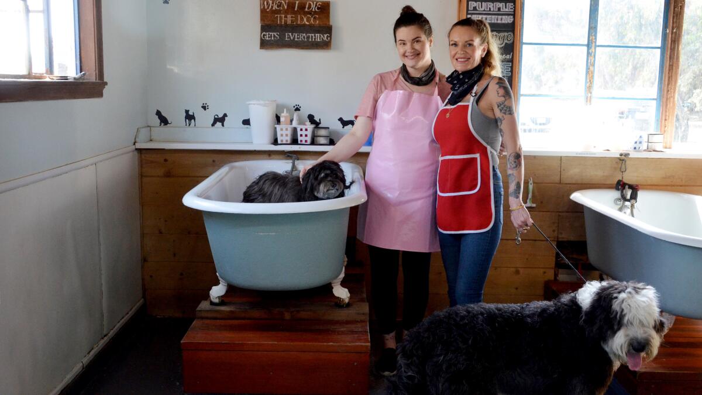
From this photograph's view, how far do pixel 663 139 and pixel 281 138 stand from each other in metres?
2.24

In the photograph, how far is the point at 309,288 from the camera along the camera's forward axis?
8.52 ft

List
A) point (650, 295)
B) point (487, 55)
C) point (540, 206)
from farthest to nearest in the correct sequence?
point (540, 206) → point (487, 55) → point (650, 295)

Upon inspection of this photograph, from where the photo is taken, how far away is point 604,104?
3.58 meters

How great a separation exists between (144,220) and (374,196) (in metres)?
1.50

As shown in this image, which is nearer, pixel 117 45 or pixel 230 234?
pixel 230 234

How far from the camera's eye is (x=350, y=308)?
2.56m

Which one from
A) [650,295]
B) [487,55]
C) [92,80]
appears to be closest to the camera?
[650,295]

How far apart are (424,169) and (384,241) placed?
36cm

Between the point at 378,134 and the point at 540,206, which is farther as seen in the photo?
the point at 540,206

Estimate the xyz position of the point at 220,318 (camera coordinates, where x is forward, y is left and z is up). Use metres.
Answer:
(2.48, 0.55, -0.51)

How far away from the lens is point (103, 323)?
9.30ft

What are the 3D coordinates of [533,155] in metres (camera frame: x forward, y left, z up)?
(3.31, -1.02, 0.23)

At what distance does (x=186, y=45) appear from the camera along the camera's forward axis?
11.3 feet

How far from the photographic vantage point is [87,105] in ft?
8.57

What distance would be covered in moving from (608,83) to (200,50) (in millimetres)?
2438

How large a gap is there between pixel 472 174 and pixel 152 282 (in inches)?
82.0

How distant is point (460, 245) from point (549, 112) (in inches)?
64.1

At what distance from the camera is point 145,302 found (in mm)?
3457

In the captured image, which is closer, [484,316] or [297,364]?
[484,316]

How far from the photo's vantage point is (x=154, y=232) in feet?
11.1

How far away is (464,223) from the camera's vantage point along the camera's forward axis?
2.27 m

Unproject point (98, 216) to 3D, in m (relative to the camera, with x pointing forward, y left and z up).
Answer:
(2.76, 1.18, -0.09)
